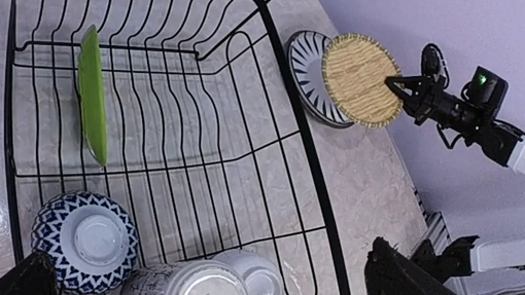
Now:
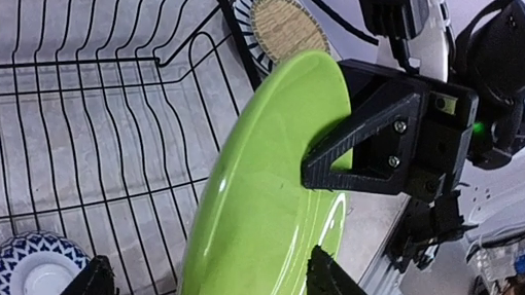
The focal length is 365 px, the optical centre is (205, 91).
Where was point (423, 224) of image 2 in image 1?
[428, 270]
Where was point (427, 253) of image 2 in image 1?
out of view
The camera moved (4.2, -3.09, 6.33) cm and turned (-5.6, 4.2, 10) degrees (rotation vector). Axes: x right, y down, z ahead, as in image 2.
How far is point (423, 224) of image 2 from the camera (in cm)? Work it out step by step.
Match in image 1: (428, 270)
Lens distortion: too large to triangulate
Depth ≈ 56.4 cm
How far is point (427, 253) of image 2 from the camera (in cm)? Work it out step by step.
Match in image 1: out of view, so can't triangulate
Depth ≈ 60.1 cm
